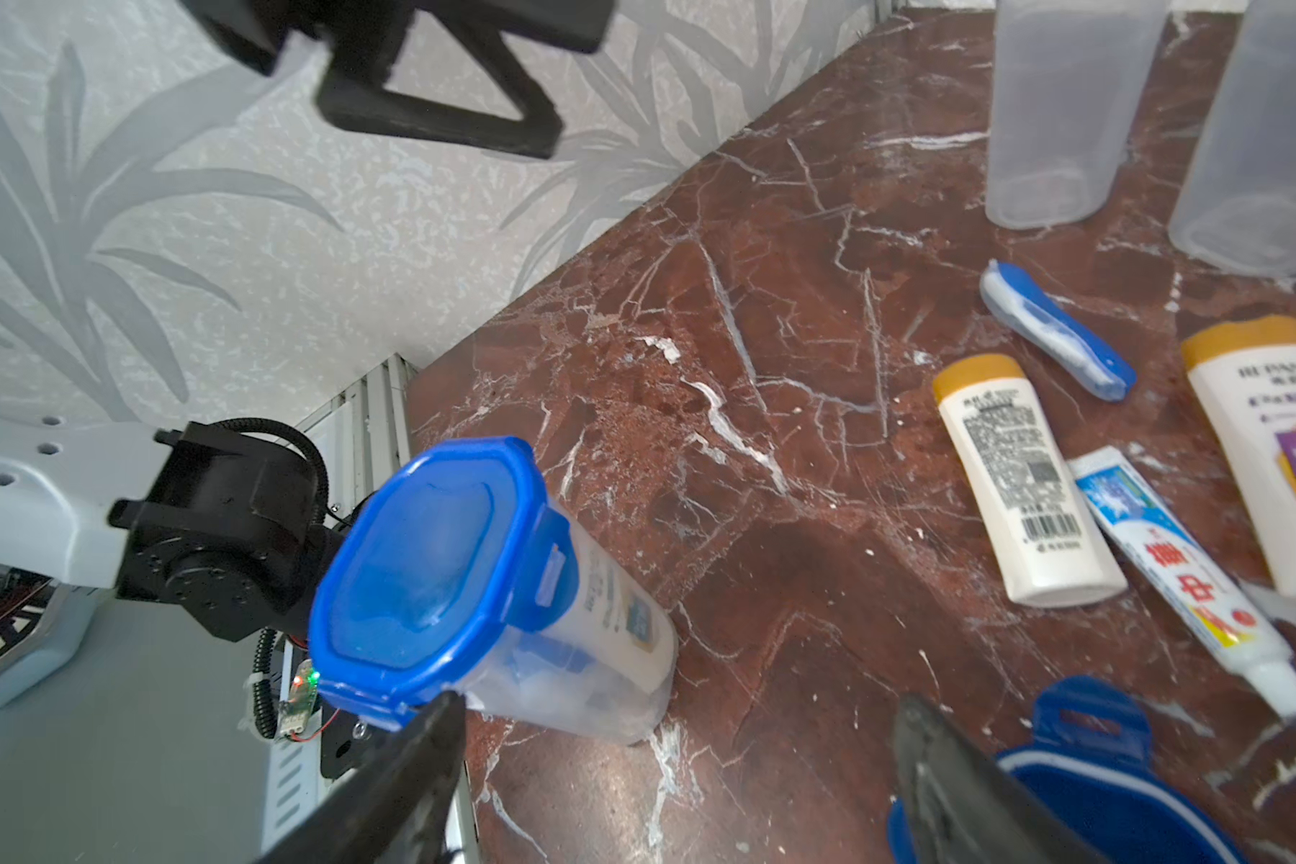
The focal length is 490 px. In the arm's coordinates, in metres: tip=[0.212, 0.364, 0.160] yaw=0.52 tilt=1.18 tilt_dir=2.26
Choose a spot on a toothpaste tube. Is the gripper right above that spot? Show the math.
Toothpaste tube: pixel (1250, 649)
Spot straight below the gripper: (816, 792)
Error right in the picture ≈ 0.155 m
Error up in the picture ≈ 0.032 m
Picture right, in the arm's axes = (cos(yaw), sin(yaw)) = (cos(0.52), sin(0.52)) = (0.868, 0.497)
Picture up, in the arm's axes = (-sin(yaw), cos(yaw)) = (-0.497, 0.868)
Move = error right × picture right + error up × picture up = 0.155 × (0.868, 0.497) + 0.032 × (-0.497, 0.868) = (0.119, 0.105) m
New position = tip + move = (0.212, 0.364) + (0.119, 0.105) = (0.331, 0.469) m
Length of the move = √(0.119² + 0.105²) = 0.159 m
Lined up (within 0.02 m)? 0.159 ≥ 0.02, so no
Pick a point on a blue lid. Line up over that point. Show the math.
Blue lid: pixel (453, 565)
Spot straight below the gripper: (816, 792)
Error right in the picture ≈ -0.076 m
Error up in the picture ≈ 0.044 m
Picture right, in the arm's axes = (cos(yaw), sin(yaw)) = (cos(0.52), sin(0.52)) = (0.868, 0.497)
Picture up, in the arm's axes = (-sin(yaw), cos(yaw)) = (-0.497, 0.868)
Move = error right × picture right + error up × picture up = -0.076 × (0.868, 0.497) + 0.044 × (-0.497, 0.868) = (-0.088, 0.000) m
New position = tip + move = (0.212, 0.364) + (-0.088, 0.000) = (0.124, 0.364) m
Length of the move = √((-0.088)² + 0.000²) = 0.088 m
Lined up before the move (within 0.02 m)? 0.088 ≥ 0.02, so no
